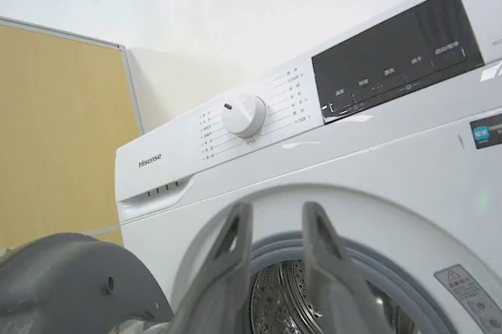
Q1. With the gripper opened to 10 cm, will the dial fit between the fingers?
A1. Yes

